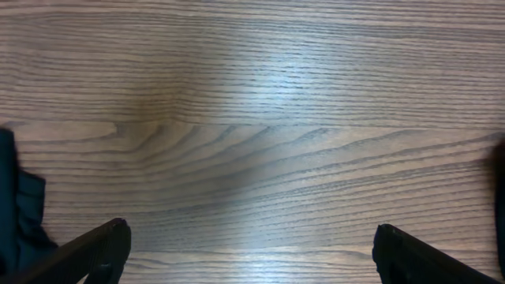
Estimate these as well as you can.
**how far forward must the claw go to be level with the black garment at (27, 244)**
Approximately 8.5 cm

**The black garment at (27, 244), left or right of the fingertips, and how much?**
Left by 19.3 cm

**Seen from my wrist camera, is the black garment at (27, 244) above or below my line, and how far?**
Down by 10.2 cm

